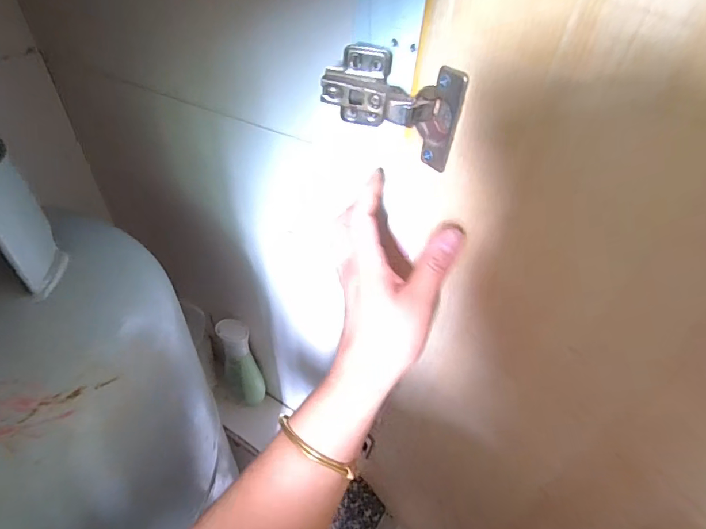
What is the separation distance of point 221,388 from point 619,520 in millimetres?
603

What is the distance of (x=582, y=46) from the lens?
202 mm

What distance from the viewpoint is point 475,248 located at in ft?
0.971

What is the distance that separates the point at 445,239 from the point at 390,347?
7.9 centimetres

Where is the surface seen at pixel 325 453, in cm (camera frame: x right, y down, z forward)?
(-1.6, 11.9, 27.4)

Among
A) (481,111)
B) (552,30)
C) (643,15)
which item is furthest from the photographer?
(481,111)

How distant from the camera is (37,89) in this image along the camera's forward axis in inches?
21.31

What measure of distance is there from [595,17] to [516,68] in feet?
0.137

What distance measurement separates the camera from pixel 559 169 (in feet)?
0.759

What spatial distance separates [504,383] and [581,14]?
24.2 centimetres

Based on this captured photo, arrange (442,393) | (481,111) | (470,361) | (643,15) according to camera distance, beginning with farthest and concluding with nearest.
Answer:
(442,393), (470,361), (481,111), (643,15)

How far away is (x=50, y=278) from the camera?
289 mm

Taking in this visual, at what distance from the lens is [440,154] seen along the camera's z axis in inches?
11.25

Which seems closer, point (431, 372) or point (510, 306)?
point (510, 306)

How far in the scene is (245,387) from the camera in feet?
2.228

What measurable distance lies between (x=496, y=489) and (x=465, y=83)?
1.134ft

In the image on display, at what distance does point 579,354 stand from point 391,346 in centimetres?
11.5

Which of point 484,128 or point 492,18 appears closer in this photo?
point 492,18

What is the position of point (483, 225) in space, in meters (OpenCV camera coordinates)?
(0.085, -0.025, 0.285)

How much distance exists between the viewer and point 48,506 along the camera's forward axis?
0.881ft

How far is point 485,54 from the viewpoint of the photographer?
0.238 m

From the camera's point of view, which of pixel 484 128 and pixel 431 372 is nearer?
pixel 484 128

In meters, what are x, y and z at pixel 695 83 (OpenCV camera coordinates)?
(0.140, -0.074, 0.178)
